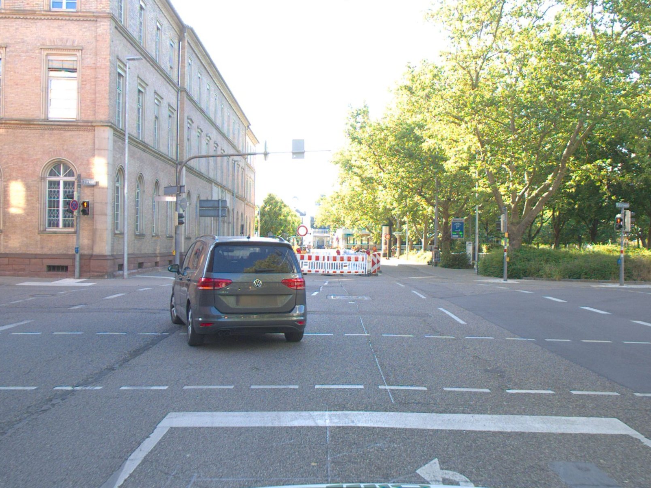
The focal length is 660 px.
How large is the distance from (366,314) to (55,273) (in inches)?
680

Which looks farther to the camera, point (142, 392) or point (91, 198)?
point (91, 198)

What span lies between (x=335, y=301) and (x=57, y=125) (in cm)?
1560

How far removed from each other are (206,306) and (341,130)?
45198 millimetres

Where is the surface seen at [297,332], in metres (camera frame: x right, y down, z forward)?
(-0.40, 1.21, 9.40)

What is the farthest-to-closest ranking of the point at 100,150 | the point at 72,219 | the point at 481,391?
the point at 72,219
the point at 100,150
the point at 481,391

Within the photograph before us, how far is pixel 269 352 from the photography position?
9252mm

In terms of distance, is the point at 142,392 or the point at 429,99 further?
the point at 429,99

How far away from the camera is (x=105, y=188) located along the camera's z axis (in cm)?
2667

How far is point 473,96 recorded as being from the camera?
3090 cm

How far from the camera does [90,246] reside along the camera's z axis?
87.8ft

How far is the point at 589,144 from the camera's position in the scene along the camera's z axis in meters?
41.7

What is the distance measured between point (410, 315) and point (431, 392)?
24.0 feet

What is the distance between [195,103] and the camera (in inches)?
1663

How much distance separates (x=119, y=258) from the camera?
2804cm

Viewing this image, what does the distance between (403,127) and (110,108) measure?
26.4m

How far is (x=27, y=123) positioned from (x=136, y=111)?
5.22m

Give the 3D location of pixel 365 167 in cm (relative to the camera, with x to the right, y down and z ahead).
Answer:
(382, -697, 6277)

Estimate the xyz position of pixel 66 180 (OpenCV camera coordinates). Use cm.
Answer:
(-1047, -244, 2689)

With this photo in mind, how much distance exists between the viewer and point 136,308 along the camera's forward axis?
15368 millimetres

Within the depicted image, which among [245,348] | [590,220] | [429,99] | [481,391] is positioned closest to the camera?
[481,391]

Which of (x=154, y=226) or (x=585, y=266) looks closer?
(x=585, y=266)

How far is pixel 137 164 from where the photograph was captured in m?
30.9
